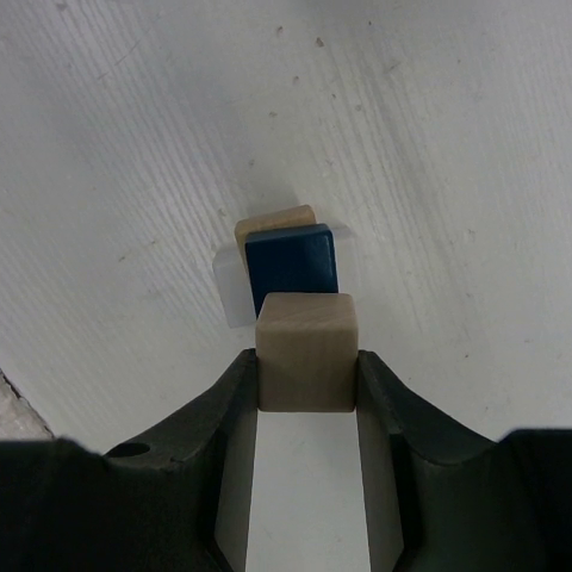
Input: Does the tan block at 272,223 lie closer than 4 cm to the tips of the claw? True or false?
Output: false
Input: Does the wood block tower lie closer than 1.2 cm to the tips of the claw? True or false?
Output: false
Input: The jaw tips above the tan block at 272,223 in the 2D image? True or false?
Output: false
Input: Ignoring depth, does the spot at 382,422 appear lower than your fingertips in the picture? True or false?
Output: true
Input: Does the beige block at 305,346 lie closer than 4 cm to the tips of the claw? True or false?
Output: true
